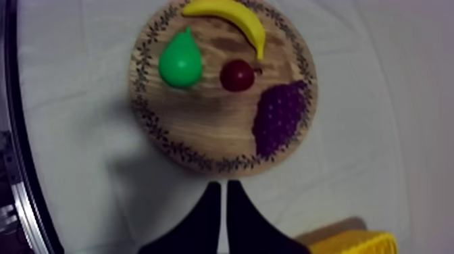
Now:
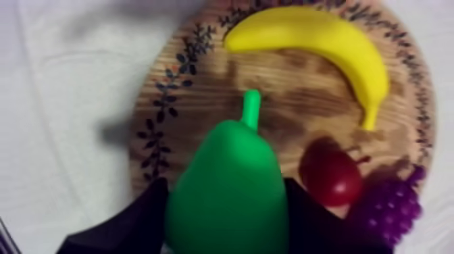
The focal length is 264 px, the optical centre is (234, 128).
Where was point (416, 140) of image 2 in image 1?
[299, 72]
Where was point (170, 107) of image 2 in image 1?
[154, 38]
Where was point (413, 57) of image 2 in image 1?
[287, 25]
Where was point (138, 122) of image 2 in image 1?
[139, 43]
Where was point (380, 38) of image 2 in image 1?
[263, 16]
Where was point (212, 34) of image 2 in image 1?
[176, 10]
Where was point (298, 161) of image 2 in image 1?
[219, 73]
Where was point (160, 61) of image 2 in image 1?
[153, 18]
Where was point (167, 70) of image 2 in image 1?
[155, 22]
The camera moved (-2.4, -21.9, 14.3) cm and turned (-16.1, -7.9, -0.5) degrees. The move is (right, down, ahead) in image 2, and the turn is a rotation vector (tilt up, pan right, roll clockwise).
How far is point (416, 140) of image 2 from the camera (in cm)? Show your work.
In image 1: (299, 72)
Lens distortion: too large to triangulate
Estimated depth ~ 22.8 cm
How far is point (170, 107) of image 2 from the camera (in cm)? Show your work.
In image 1: (154, 38)
Lens distortion: too large to triangulate
Estimated depth ~ 18.5 cm
